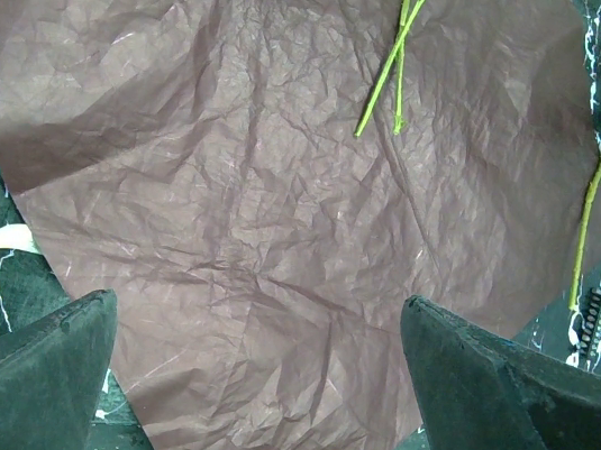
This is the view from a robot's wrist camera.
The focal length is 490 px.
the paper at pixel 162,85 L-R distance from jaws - left by 2.5 inches
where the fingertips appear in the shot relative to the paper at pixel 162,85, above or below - below
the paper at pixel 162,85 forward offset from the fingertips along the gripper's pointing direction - 7.7 inches
